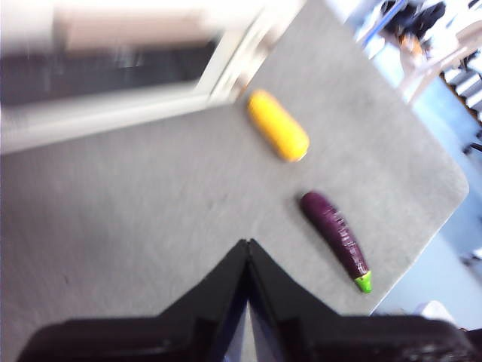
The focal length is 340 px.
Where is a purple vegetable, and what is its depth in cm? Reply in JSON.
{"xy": [337, 234], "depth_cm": 51.0}
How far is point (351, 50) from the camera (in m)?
0.836
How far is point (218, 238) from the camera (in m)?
0.450
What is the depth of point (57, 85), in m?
0.322
